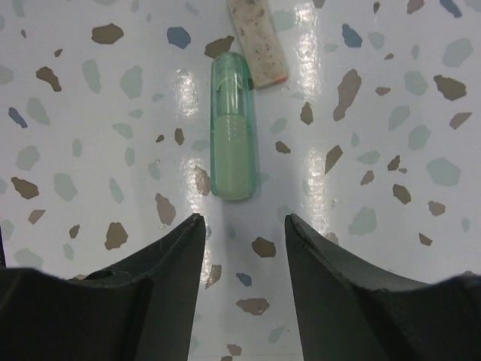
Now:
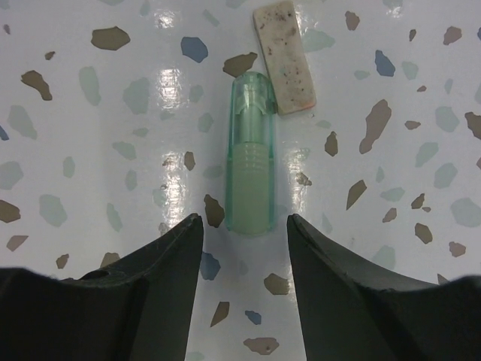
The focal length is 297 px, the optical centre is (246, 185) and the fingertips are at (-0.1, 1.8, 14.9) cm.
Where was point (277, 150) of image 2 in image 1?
[256, 122]
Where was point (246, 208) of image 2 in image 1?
[228, 174]
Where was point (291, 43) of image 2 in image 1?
[260, 23]
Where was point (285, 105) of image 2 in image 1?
[258, 79]
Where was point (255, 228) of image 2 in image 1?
[238, 193]
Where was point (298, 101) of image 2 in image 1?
[270, 74]
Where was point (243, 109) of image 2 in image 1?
[222, 85]
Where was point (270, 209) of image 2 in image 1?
[252, 175]
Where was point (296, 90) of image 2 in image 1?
[268, 64]
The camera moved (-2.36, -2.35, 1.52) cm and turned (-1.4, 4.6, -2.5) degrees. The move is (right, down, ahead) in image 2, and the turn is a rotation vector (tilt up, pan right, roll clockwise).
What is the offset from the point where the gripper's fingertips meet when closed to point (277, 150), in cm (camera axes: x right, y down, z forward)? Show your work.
Match in image 1: (256, 122)
Lens distortion: small
Corrected for the turn = (256, 122) rotated by (1.4, -4.6, 2.5) degrees = (235, 114)
Disparity in x = 235 - 277 = -42 px
Pixels from centre = 235 - 246 = -11 px
Depth = (focal length * move right - pixels from centre * move ahead) / disparity = (297 * (-2.36) - (-11) * 1.52) / (-42) = (-700.92 - (-16.72)) / (-42) = -684.2 / (-42) = 16.3 cm
Right of the camera = (x - centre x) * depth / focal length = (277 - 246) * 16.3 / 297 = 1.7 cm
Down from the camera = (y - centre y) * depth / focal length = (150 - 185) * 16.3 / 297 = -1.9 cm
From the fingertips = (right, down, depth) - fingertips = (1.7, -1.9, 16.3) - (-0.1, 1.8, 14.9) = (1.8, -3.7, 1.4) cm
Between the fingers? no
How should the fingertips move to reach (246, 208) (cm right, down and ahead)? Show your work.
Match in image 1: (228, 174)
Lens distortion: small
Corrected for the turn = (228, 174) rotated by (1.4, -4.6, 2.5) degrees = (205, 165)
Disparity in y = 165 - 208 = -43 px
Pixels from centre = 165 - 185 = -20 px
Depth = (focal length * move down - pixels from centre * move ahead) / disparity = (297 * (-2.35) - (-20) * 1.52) / (-43) = (-697.95 - (-30.4)) / (-43) = -667.55 / (-43) = 15.5 cm
Right of the camera = (x - centre x) * depth / focal length = (246 - 246) * 15.5 / 297 = 0.0 cm
Down from the camera = (y - centre y) * depth / focal length = (208 - 185) * 15.5 / 297 = 1.2 cm
From the fingertips = (right, down, depth) - fingertips = (0.0, 1.2, 15.5) - (-0.1, 1.8, 14.9) = (0.1, -0.6, 0.6) cm
Between the fingers? maybe
